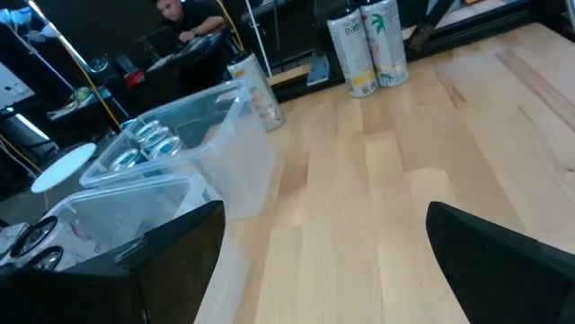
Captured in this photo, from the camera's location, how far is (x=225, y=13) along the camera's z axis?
8.180 feet

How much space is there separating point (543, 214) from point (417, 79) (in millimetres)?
328

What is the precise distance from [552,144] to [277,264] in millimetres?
351

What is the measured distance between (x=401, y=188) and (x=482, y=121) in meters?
0.157

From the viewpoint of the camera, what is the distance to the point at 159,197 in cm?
32.3

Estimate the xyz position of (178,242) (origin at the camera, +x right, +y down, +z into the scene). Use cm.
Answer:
(-2.9, 2.0, 7.4)

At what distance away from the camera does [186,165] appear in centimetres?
36.5

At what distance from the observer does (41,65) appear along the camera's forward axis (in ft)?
11.430

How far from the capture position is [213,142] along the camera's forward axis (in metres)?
0.344

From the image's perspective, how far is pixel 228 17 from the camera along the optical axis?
251.1 centimetres

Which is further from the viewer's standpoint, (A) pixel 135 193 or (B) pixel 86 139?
(B) pixel 86 139

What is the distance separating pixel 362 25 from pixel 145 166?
411 millimetres

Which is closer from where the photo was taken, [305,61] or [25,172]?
[305,61]

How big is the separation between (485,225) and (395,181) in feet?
1.024

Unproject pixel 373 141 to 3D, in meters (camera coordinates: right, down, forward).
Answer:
(0.131, -0.038, 0.458)

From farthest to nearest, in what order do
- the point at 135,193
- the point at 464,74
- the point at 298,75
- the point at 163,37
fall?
1. the point at 163,37
2. the point at 298,75
3. the point at 464,74
4. the point at 135,193

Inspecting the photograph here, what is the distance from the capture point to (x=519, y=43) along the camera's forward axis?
0.496 meters

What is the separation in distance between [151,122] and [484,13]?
68.9cm

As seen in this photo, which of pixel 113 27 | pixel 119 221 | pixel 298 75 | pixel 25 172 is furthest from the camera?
pixel 25 172

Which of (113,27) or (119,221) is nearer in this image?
(119,221)

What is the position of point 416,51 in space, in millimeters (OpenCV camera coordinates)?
(253, -228, 579)

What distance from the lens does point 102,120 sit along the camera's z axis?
2676 millimetres

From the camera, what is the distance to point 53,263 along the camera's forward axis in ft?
0.962
